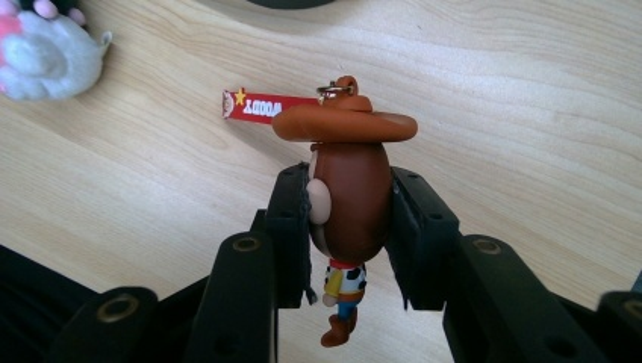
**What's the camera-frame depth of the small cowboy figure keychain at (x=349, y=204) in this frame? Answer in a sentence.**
The photo places the small cowboy figure keychain at (x=349, y=204) at a depth of 9 cm.

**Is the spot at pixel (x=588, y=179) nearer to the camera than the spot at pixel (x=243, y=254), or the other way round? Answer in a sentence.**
When the spot at pixel (x=243, y=254) and the spot at pixel (x=588, y=179) are compared by distance to the camera, the closer is the spot at pixel (x=243, y=254).

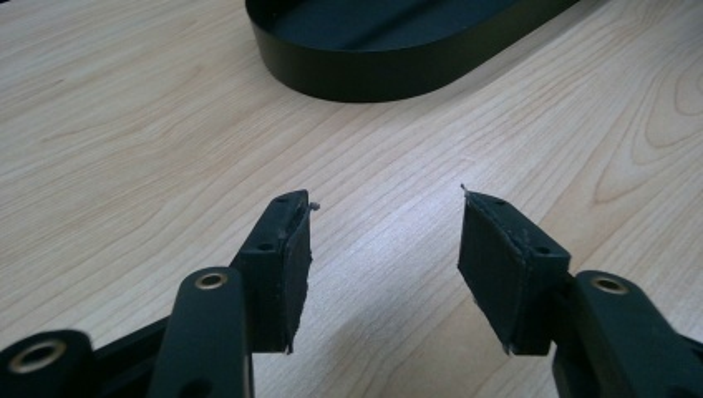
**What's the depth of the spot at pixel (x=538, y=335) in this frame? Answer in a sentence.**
The photo places the spot at pixel (x=538, y=335) at a depth of 7 cm.

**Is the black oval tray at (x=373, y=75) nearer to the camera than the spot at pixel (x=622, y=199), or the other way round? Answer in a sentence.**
When the spot at pixel (x=622, y=199) and the black oval tray at (x=373, y=75) are compared by distance to the camera, the closer is the spot at pixel (x=622, y=199).

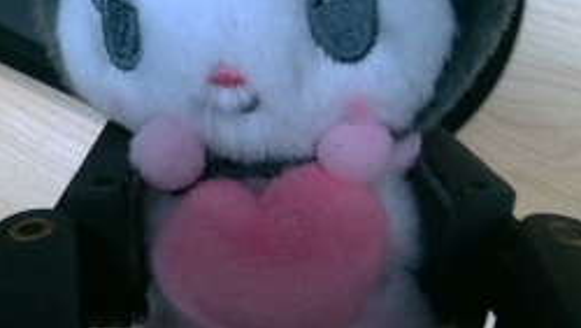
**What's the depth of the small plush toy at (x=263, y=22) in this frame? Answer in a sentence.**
The photo places the small plush toy at (x=263, y=22) at a depth of 6 cm.

